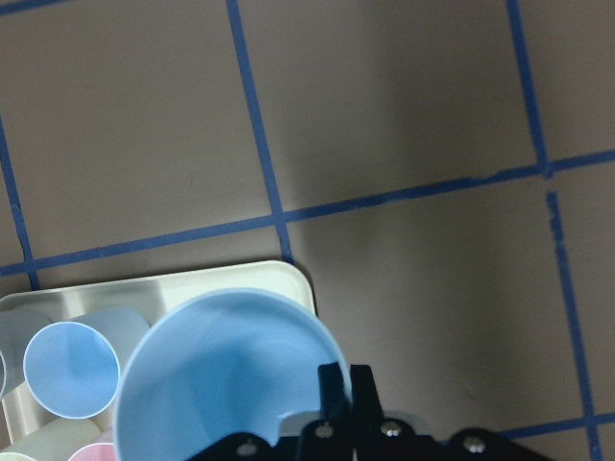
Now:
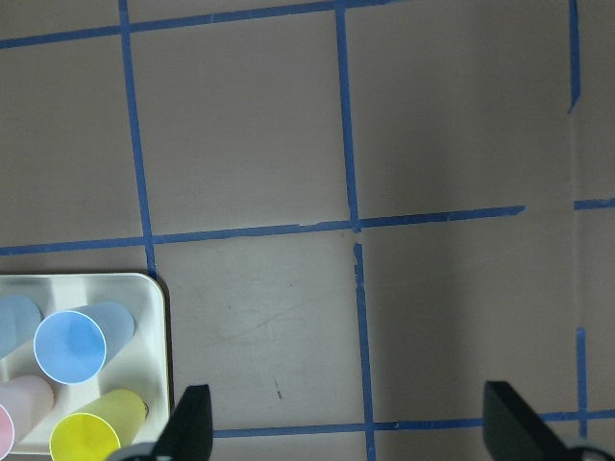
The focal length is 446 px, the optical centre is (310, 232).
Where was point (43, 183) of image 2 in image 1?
[138, 161]
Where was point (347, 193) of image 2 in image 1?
[531, 129]
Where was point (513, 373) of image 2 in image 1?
out of view
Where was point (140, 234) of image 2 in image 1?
[268, 212]
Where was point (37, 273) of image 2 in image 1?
[139, 276]
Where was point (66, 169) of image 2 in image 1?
[167, 139]
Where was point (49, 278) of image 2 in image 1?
[155, 280]
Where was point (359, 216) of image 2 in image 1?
[549, 158]
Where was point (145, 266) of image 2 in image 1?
[278, 252]
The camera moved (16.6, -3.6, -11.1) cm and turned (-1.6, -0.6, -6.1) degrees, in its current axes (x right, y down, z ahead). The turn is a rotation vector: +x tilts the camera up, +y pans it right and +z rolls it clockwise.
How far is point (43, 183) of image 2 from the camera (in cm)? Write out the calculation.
In image 1: (138, 161)
Lens distortion: small
Corrected for the turn = (138, 161) rotated by (1.6, 0.6, 6.1) degrees = (152, 131)
Shift in x = 152 - 43 = 109 px
Pixels from centre = 152 - 310 = -158 px
Depth = (focal length × move right - pixels from centre × move ahead) / shift = (446 × 16.6 - (-158) × (-11.1)) / 109 = (7403.6 - 1753.8) / 109 = 5649.8 / 109 = 51.8 cm
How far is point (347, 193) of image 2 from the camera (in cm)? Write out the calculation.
In image 1: (531, 129)
Lens distortion: small
Corrected for the turn = (531, 129) rotated by (1.6, 0.6, 6.1) degrees = (549, 140)
Shift in x = 549 - 347 = 202 px
Pixels from centre = 549 - 310 = 239 px
Depth = (focal length × move right - pixels from centre × move ahead) / shift = (446 × 16.6 - 239 × (-11.1)) / 202 = (7403.6 - (-2652.9)) / 202 = 10056.5 / 202 = 49.8 cm
